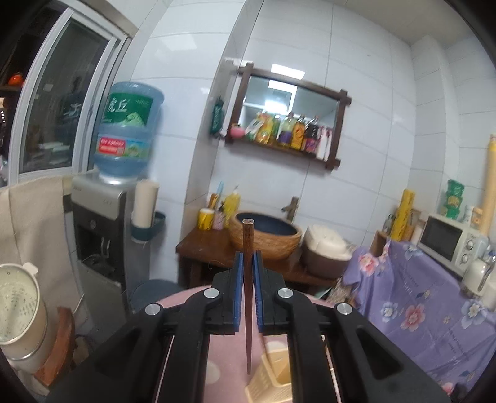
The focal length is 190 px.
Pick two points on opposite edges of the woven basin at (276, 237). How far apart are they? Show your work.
Real size: about 34.5 cm
Edge pixels: (229, 225), (297, 245)
Apparent size = sqrt((297 - 229)^2 + (245 - 225)^2) = 71 px
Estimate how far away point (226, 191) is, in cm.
122.2
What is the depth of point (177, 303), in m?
0.479
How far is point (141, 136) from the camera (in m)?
0.623
